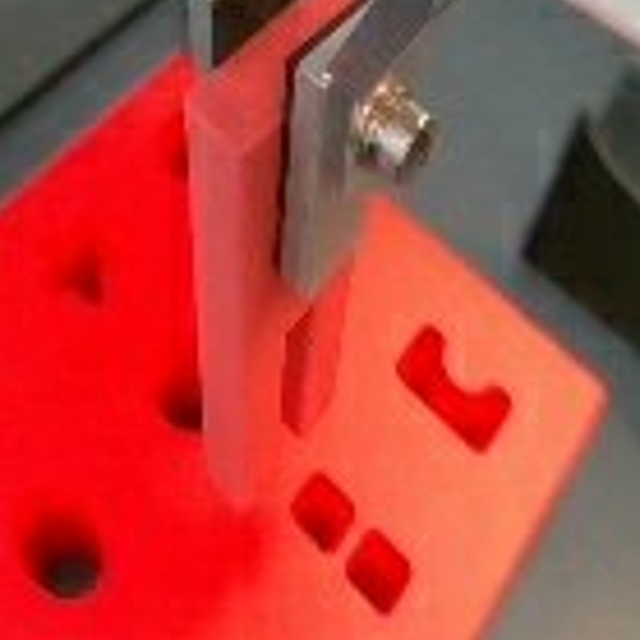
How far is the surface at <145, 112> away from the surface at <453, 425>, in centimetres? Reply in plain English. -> Estimated: 17.7 centimetres.
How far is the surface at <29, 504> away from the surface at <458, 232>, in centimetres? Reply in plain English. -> Estimated: 24.8 centimetres.
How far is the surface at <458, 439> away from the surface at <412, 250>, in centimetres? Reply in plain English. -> Estimated: 7.0 centimetres.
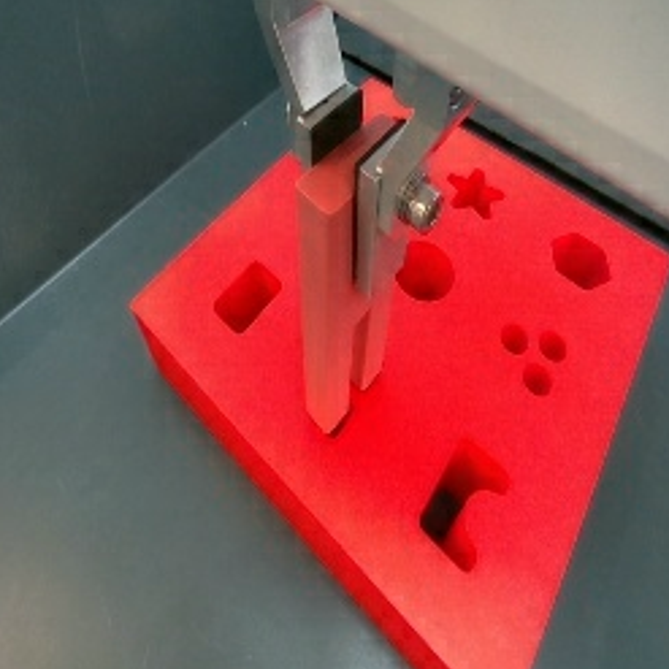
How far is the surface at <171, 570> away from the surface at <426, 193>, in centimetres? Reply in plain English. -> Estimated: 19.5 centimetres.
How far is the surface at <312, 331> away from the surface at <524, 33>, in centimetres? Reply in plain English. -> Estimated: 10.5 centimetres.
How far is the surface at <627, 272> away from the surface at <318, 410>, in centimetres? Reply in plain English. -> Estimated: 19.7 centimetres.
